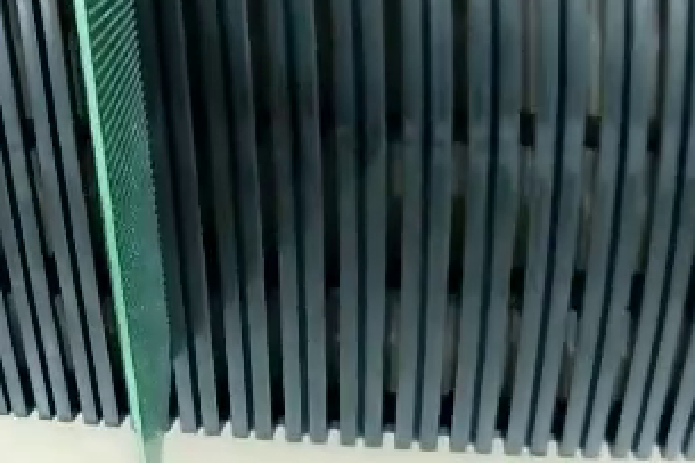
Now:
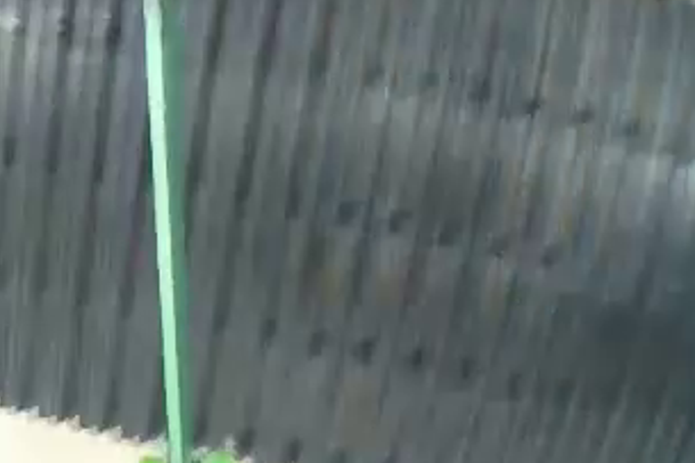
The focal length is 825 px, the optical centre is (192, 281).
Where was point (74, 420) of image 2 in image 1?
[80, 418]
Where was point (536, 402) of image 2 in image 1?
[605, 309]
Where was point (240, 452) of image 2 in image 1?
[274, 425]
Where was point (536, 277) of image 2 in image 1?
[582, 160]
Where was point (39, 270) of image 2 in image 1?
[1, 259]
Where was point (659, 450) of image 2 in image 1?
out of view
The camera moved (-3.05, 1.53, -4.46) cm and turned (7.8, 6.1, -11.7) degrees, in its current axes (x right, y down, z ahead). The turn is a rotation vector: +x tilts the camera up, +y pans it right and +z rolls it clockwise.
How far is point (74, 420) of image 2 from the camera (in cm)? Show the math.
Match in image 1: (80, 418)
Lens distortion: small
Corrected for the turn = (80, 418) rotated by (-7.8, -6.1, 11.7) degrees = (-55, 504)
Shift in x = -55 - 74 = -129 px
Pixels from centre = -55 - 192 = -247 px
Depth = (focal length * move right - pixels from centre * move ahead) / shift = (825 * (-3.05) - (-247) * (-4.46)) / (-129) = (-2516.25 - 1101.62) / (-129) = -3617.87 / (-129) = 28.0 cm
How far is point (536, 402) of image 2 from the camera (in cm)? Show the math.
Match in image 1: (605, 309)
Lens distortion: too large to triangulate
Depth ~ 24.9 cm
